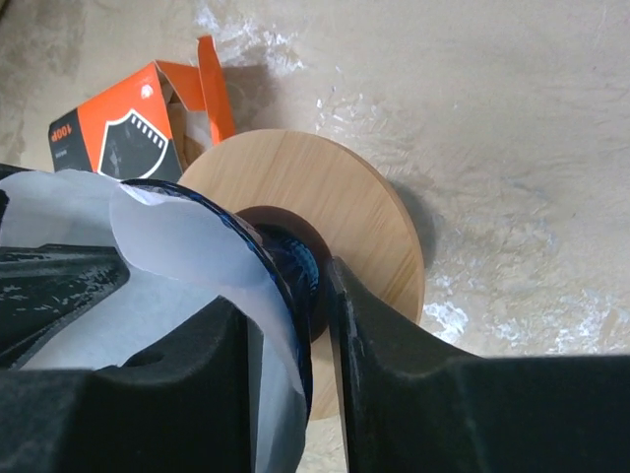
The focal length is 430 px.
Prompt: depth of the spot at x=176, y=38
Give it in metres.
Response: Roughly 0.366m.

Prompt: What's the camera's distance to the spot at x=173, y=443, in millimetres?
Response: Roughly 54mm.

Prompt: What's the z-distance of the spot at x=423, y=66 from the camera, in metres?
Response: Roughly 0.290m.

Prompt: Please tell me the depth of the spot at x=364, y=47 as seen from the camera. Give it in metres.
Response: Roughly 0.304m.

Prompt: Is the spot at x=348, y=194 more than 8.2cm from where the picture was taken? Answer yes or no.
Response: Yes.

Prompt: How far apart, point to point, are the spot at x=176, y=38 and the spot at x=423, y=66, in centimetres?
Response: Roughly 21.5cm.

